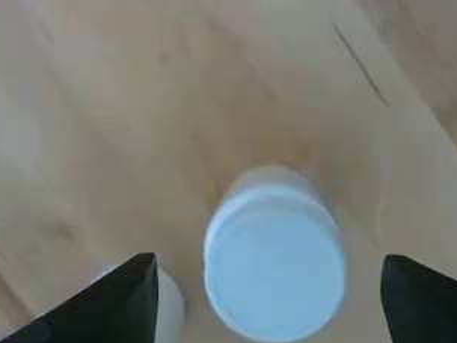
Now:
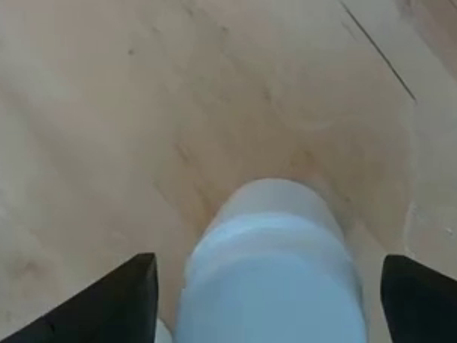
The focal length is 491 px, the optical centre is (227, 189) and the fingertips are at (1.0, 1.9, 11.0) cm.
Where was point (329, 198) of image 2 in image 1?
[316, 183]
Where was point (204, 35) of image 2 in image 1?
[222, 45]
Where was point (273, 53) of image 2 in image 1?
[278, 63]
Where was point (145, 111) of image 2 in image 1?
[169, 105]
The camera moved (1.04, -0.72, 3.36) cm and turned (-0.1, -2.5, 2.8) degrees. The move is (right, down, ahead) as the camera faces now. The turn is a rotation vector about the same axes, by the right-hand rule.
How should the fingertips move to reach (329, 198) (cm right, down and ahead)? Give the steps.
In image 1: (316, 183)
Lens distortion: small
With the camera's turn undone = (316, 183) rotated by (0.1, 2.5, -2.8) degrees = (338, 177)
Parallax in y = 177 - 198 = -21 px
Pixels from centre = 177 - 189 = -12 px
Depth = (focal length * move down - pixels from centre * move ahead) / parallax = (491 * (-0.72) - (-12) * 3.36) / (-21) = (-353.52 - (-40.32)) / (-21) = -313.2 / (-21) = 14.9 cm
Right of the camera = (x - centre x) * depth / focal length = (329 - 227) * 14.9 / 491 = 3.1 cm
Down from the camera = (y - centre y) * depth / focal length = (198 - 189) * 14.9 / 491 = 0.3 cm
Offset = (right, down, depth) - fingertips = (3.1, 0.3, 14.9) - (1.0, 1.9, 11.0) = (2.1, -1.6, 3.9) cm
Between the fingers? no
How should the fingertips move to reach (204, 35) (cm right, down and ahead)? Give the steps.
In image 1: (222, 45)
Lens distortion: small
With the camera's turn undone = (222, 45) rotated by (0.1, 2.5, -2.8) degrees = (236, 44)
Parallax in x = 236 - 204 = 32 px
Pixels from centre = 236 - 227 = 9 px
Depth = (focal length * move right - pixels from centre * move ahead) / parallax = (491 * 1.04 - 9 * 3.36) / 32 = (510.64 - 30.24) / 32 = 480.4 / 32 = 15.0 cm
Right of the camera = (x - centre x) * depth / focal length = (204 - 227) * 15.0 / 491 = -0.7 cm
Down from the camera = (y - centre y) * depth / focal length = (35 - 189) * 15.0 / 491 = -4.7 cm
Offset = (right, down, depth) - fingertips = (-0.7, -4.7, 15.0) - (1.0, 1.9, 11.0) = (-1.7, -6.6, 4.0) cm
Between the fingers? no
